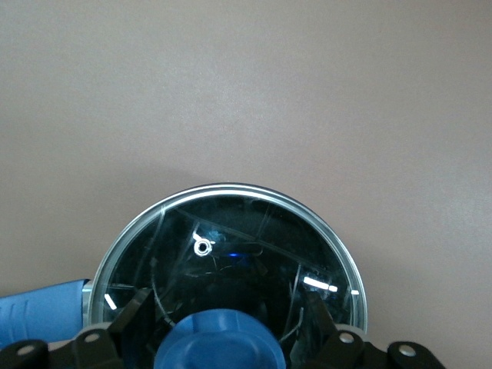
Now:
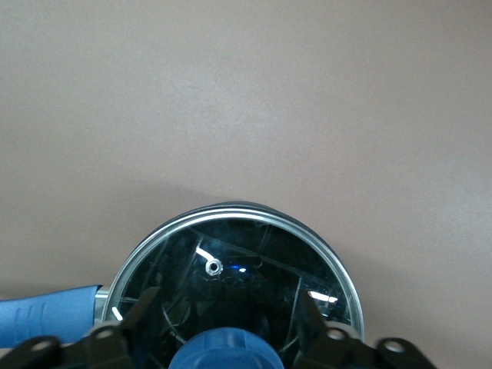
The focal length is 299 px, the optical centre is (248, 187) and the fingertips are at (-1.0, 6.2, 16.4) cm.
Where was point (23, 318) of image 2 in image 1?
[5, 318]
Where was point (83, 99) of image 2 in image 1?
[73, 87]
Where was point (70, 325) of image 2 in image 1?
[56, 322]
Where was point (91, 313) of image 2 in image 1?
[78, 308]
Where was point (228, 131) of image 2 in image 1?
[225, 122]
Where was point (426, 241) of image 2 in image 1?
[430, 237]
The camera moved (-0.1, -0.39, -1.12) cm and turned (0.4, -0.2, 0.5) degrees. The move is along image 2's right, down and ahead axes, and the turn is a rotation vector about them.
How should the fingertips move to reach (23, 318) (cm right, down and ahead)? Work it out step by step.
Match in image 1: (5, 318)
Lens distortion: small
With the camera's turn undone = (5, 318) rotated by (-0.4, 0.2, -0.5) degrees = (7, 322)
Disparity in x = 7 − 23 = -16 px
Pixels from centre = 7 − 248 = -241 px
Depth = (focal length × move right − pixels from centre × move ahead) ÷ disparity = (299 × (-0.1) − (-241) × (-1.12)) ÷ (-16) = (-29.9 − 269.92) ÷ (-16) = -299.82 ÷ (-16) = 18.7 cm
Right of the camera ≈ -14.2 cm
Down from the camera ≈ 8.3 cm
Offset = (right, down, depth) − fingertips = (-14.2, 8.3, 18.7) − (-1.0, 6.2, 16.4) = (-13.2, 2.1, 2.3) cm
Between the fingers? no
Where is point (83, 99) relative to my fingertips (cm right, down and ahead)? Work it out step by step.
Match in image 1: (73, 87)
Lens distortion: small
With the camera's turn undone = (73, 87) rotated by (-0.4, 0.2, -0.5) degrees = (74, 91)
Disparity in x = 74 − 83 = -9 px, too small to triangulate
Depth by eye ≈ 27.2 cm
Right of the camera ≈ -15.2 cm
Down from the camera ≈ -8.1 cm
Offset = (right, down, depth) − fingertips = (-15.2, -8.1, 27.2) − (-1.0, 6.2, 16.4) = (-14.2, -14.3, 10.8) cm
Between the fingers? no
